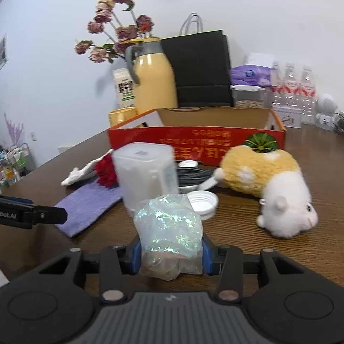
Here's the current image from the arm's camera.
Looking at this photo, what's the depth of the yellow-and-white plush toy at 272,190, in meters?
0.177 m

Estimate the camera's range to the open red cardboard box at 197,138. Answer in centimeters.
31.4 cm

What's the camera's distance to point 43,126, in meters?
1.275 m

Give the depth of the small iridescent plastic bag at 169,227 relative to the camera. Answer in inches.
4.7 in

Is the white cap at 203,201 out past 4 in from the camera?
yes

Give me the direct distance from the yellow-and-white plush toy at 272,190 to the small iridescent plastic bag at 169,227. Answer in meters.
0.118 m

